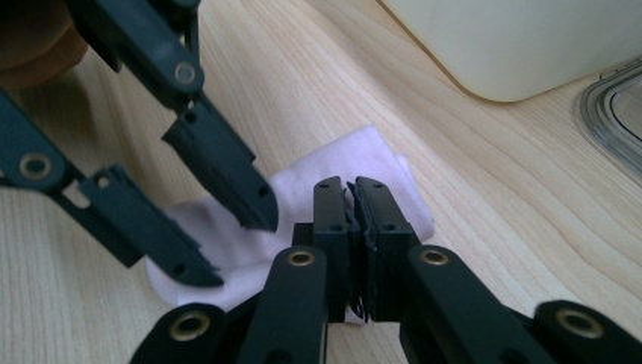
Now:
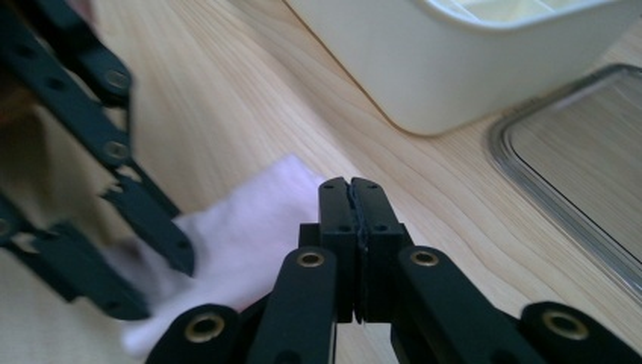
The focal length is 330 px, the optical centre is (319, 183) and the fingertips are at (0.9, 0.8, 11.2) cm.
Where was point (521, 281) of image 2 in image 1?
[631, 278]
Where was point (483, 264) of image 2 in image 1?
[580, 256]
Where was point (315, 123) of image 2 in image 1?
[372, 88]
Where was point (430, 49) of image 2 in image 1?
out of view
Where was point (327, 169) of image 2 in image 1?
[388, 139]
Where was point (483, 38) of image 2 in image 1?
out of view
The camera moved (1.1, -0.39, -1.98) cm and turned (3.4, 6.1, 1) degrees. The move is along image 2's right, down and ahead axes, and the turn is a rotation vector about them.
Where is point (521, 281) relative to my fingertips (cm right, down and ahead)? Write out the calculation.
Same point in image 1: (631, 278)
Lens distortion: small
With the camera's turn undone = (631, 278) rotated by (-3.4, -6.1, -1) degrees = (577, 285)
Shift in x = 577 − 521 = 56 px
Pixels from centre = 577 − 319 = 258 px
Depth = (focal length × move right − pixels from centre × move ahead) / shift = (330 × 1.1 − 258 × (-1.98)) / 56 = (363 − (-510.84)) / 56 = 873.84 / 56 = 15.6 cm
Right of the camera ≈ 9.7 cm
Down from the camera ≈ 4.7 cm
Offset = (right, down, depth) − fingertips = (9.7, 4.7, 15.6) − (0.9, 0.8, 11.2) = (8.8, 3.9, 4.4) cm
Between the fingers? no
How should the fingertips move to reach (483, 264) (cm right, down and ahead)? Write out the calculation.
Same point in image 1: (580, 256)
Lens distortion: small
With the camera's turn undone = (580, 256) rotated by (-3.4, -6.1, -1) degrees = (531, 267)
Shift in x = 531 − 483 = 48 px
Pixels from centre = 531 − 319 = 212 px
Depth = (focal length × move right − pixels from centre × move ahead) / shift = (330 × 1.1 − 212 × (-1.98)) / 48 = (363 − (-419.76)) / 48 = 782.76 / 48 = 16.3 cm
Right of the camera = (x − centre x) × depth / focal length = (483 − 319) × 16.3 / 330 = 8.1 cm
Down from the camera = (y − centre y) × depth / focal length = (264 − 183) × 16.3 / 330 = 4.0 cm
Offset = (right, down, depth) − fingertips = (8.1, 4.0, 16.3) − (0.9, 0.8, 11.2) = (7.2, 3.2, 5.1) cm
Between the fingers? no
